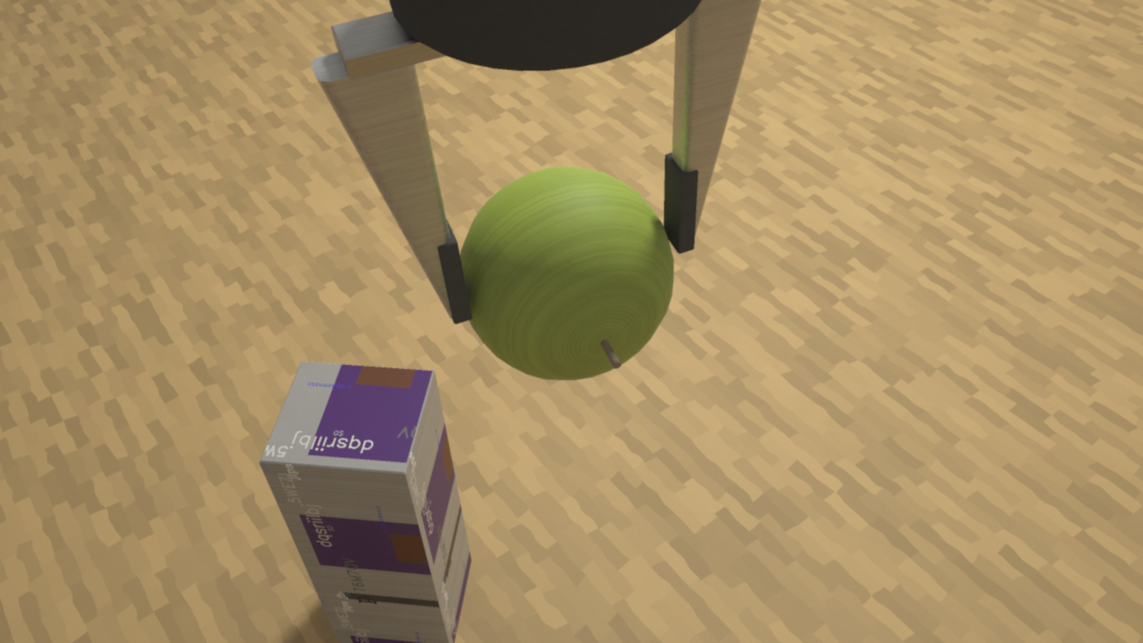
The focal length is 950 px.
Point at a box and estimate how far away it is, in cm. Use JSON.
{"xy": [372, 500], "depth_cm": 45.9}
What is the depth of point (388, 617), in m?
0.549
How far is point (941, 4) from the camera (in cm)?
111.8
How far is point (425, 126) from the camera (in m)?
0.238
